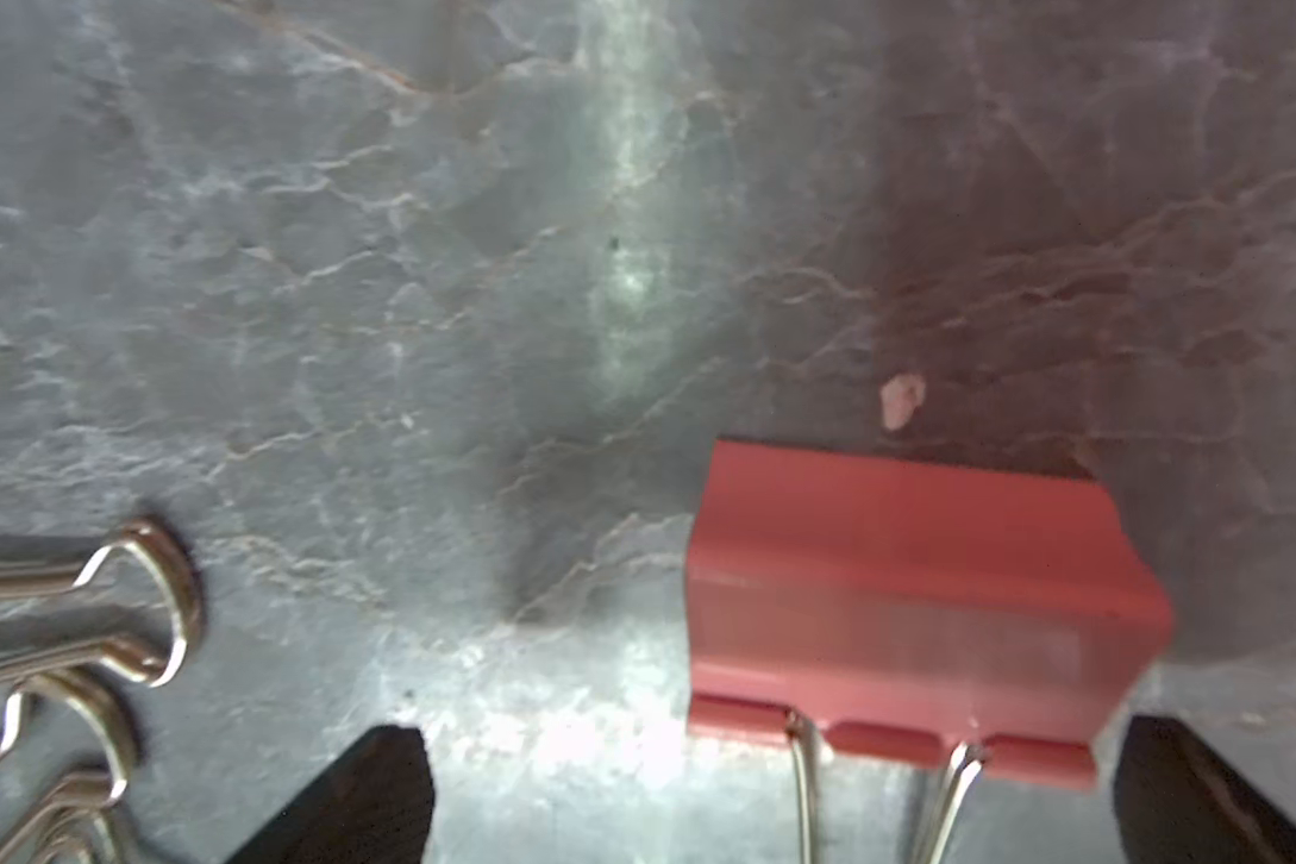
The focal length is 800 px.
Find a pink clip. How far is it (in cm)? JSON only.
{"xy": [920, 594], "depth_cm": 8.6}
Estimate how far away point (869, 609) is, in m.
0.09
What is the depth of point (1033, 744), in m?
0.10
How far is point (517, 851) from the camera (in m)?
0.12
